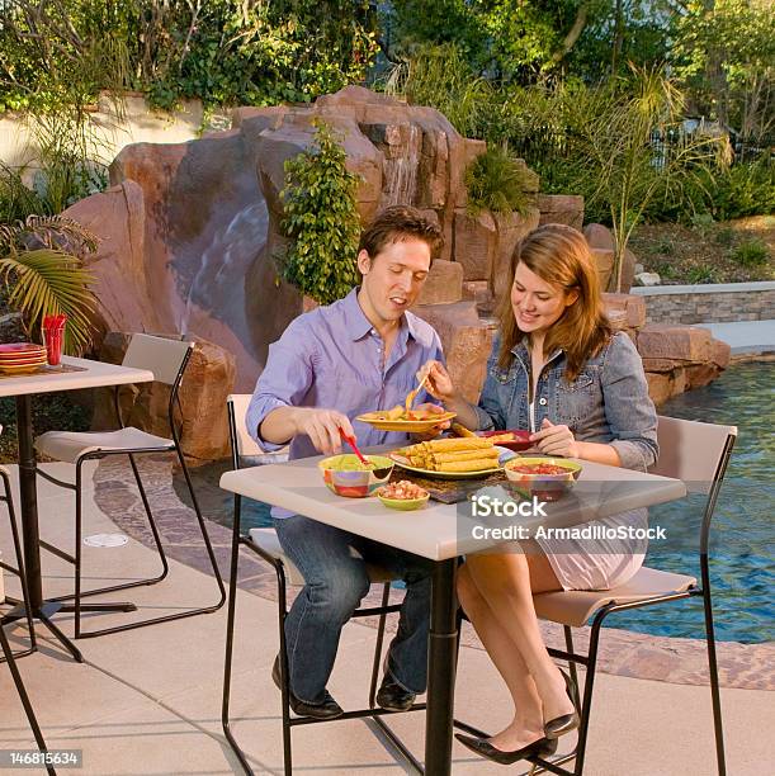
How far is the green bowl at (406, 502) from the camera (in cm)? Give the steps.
Opposite edges: (379, 501), (428, 501)
Physical size ≈ 9.5 cm
Apparent size = 428 - 379 = 49 px
Focal length ≈ 1090 px
Distance from the camera = focal length × physical size / apparent size = 1090 × 9.5 / 49 = 211.3 cm
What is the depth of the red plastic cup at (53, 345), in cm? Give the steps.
Opposite edges: (53, 326), (53, 367)
Physical size ≈ 14.1 cm
Apparent size = 367 - 326 = 41 px
Distance from the camera = focal length × physical size / apparent size = 1090 × 14.1 / 41 = 374.9 cm
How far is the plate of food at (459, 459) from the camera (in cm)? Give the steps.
Opposite edges: (393, 463), (513, 453)
Physical size ≈ 25.8 cm
Apparent size = √((513 - 393)² + (463 - 453)²) = 120 px
Distance from the camera = focal length × physical size / apparent size = 1090 × 25.8 / 120 = 234.3 cm
